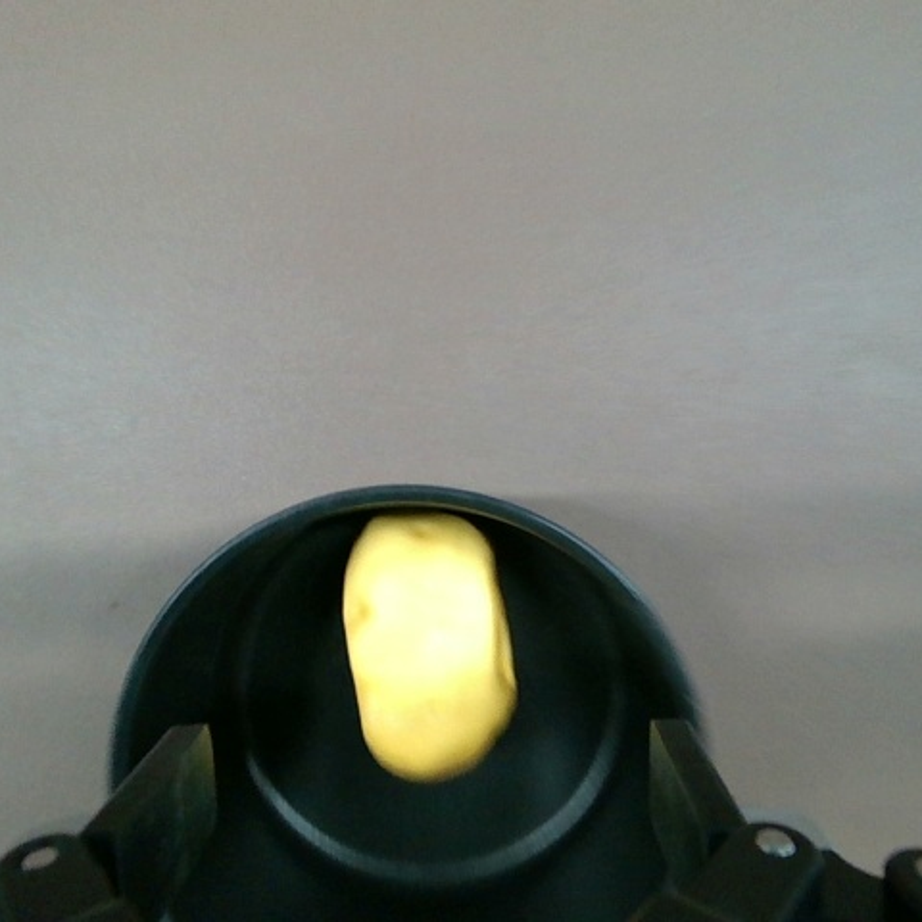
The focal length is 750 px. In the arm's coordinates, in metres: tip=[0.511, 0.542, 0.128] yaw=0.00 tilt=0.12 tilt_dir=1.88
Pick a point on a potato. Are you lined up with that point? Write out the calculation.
Potato: pixel (427, 634)
Going straight down, the gripper lands at: (453, 650)
Gap right in the picture ~ -0.008 m
Gap up in the picture ~ 0.005 m
Picture right, in the arm's axes = (cos(yaw), sin(yaw)) = (cos(0.00), sin(0.00)) = (1.000, 0.000)
Picture up, in the arm's axes = (-sin(yaw), cos(yaw)) = (0.000, 1.000)
Move = gap right * picture right + gap up * picture up = -0.008 * (1.000, 0.000) + 0.005 * (0.000, 1.000) = (-0.008, 0.005) m
New position = tip + move = (0.511, 0.542) + (-0.008, 0.005) = (0.503, 0.547) m
Length of the move = sqrt((-0.008)**2 + 0.005**2) = 0.009 m
Lined up (within 0.02 m)? 0.009 < 0.02, so yes
